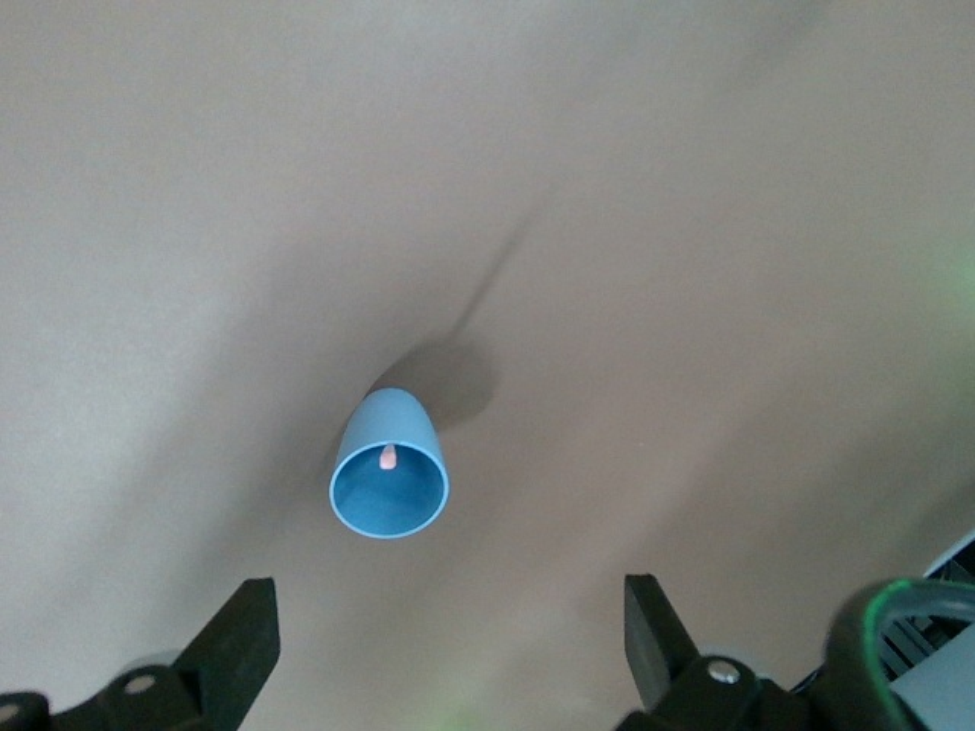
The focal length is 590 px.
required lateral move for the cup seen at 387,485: left
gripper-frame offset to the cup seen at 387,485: left 6.5 cm, down 6.2 cm and forward 27.9 cm
